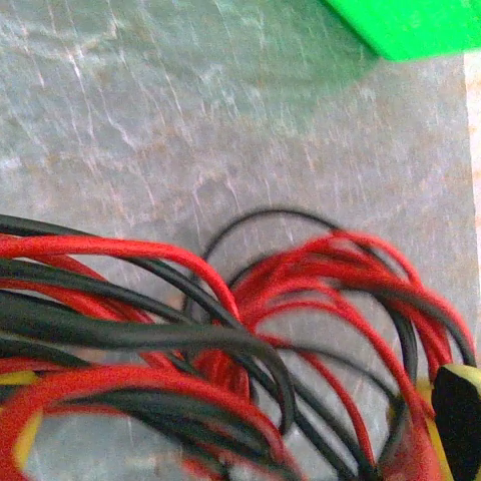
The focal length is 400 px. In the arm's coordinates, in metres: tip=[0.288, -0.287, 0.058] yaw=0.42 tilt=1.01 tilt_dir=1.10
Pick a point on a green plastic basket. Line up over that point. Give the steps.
Green plastic basket: at (402, 29)
Spot straight below the gripper: (222, 384)
Gap right in the picture ≈ 0.168 m
Gap up in the picture ≈ 0.179 m
Picture right, in the arm's axes = (cos(yaw), sin(yaw)) = (cos(0.42), sin(0.42)) = (0.913, 0.408)
Picture up, in the arm's axes = (-sin(yaw), cos(yaw)) = (-0.408, 0.913)
Move = gap right × picture right + gap up × picture up = 0.168 × (0.913, 0.408) + 0.179 × (-0.408, 0.913) = (0.080, 0.232) m
Target = tip + move = (0.288, -0.287) + (0.080, 0.232) = (0.368, -0.055) m
Distance to move = √(0.080² + 0.232²) = 0.245 m
Already lined up (within 0.02 m)? 0.245 ≥ 0.02, so no
